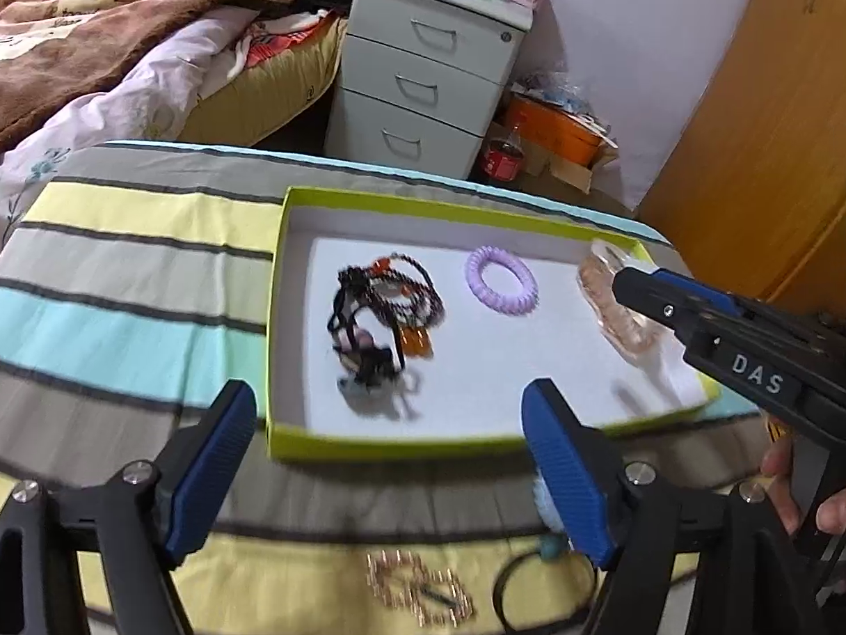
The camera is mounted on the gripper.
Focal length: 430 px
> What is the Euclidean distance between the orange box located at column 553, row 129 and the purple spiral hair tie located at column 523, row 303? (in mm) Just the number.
1018
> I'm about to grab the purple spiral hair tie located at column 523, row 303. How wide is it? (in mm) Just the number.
54
